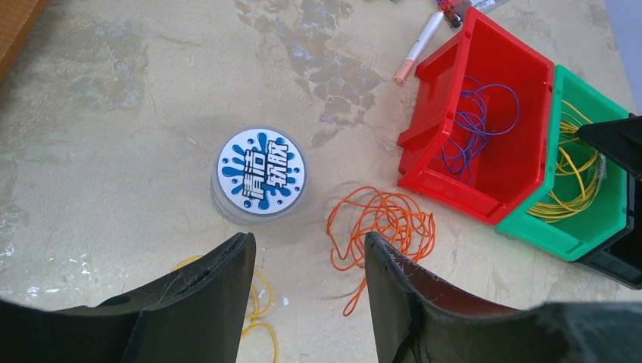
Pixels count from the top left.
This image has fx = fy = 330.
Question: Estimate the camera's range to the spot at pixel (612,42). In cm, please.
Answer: 53.8 centimeters.

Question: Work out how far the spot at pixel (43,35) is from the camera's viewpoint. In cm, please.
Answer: 24.6 centimeters.

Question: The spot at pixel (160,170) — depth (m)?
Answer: 0.259 meters.

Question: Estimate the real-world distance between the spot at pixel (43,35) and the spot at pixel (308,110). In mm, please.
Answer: 214 millimeters.

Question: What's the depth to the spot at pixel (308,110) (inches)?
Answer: 12.4 inches.

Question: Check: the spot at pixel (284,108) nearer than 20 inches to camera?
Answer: Yes.

